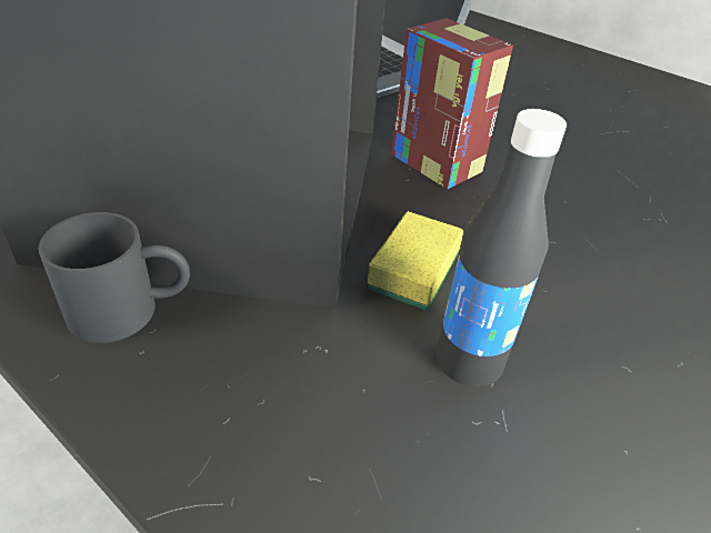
| the sponge @ 414,260 or the box @ 448,99 in front | sponge |
| estimated depth of the bottle @ 501,257 (centimetres) | 40.5 |
| 3D dist the bottle @ 501,257 to the mug @ 111,287 (centimetres) | 30.5 |
| depth to the mug @ 111,287 (centimetres) | 47.2 |
| direct distance the sponge @ 414,260–the box @ 448,99 (centimetres) | 21.0 |
| pixel 41,173 observed depth (centimetres) | 49.4 |
